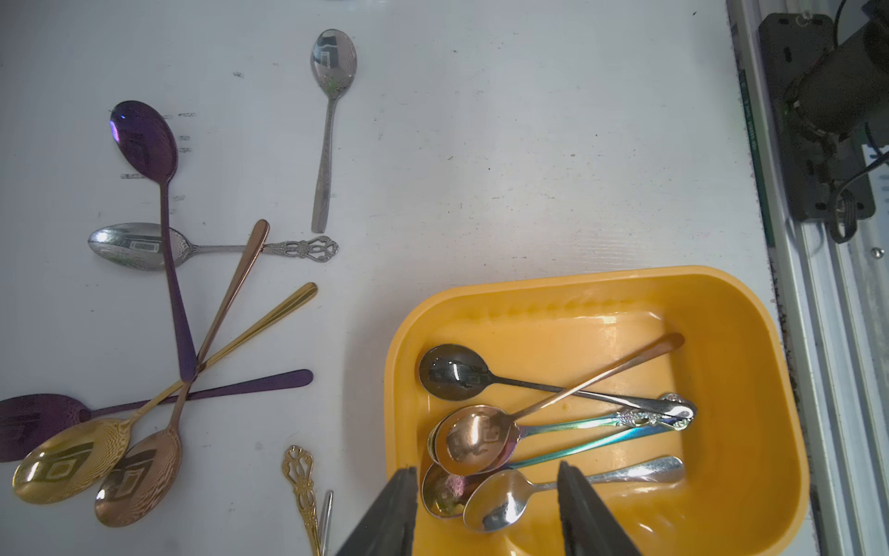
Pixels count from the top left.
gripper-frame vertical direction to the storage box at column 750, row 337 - down
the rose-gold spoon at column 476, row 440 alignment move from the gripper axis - right: 0.6 cm and down: 8.7 cm
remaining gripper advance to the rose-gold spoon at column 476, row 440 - 8.3 cm
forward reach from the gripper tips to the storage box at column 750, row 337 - 11.2 cm
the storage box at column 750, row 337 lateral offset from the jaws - right: 18.9 cm
